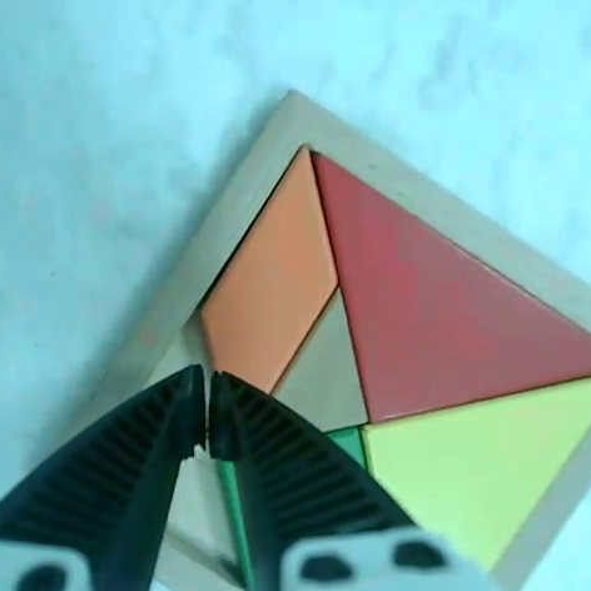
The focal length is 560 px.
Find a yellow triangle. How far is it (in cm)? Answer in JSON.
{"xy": [480, 462], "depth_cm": 14.1}
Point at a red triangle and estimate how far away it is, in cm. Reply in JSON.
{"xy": [432, 288], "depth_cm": 13.7}
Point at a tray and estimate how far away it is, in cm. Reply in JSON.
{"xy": [249, 194], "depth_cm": 13.5}
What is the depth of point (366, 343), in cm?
13.7
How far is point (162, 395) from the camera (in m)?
0.12
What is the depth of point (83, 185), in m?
0.14
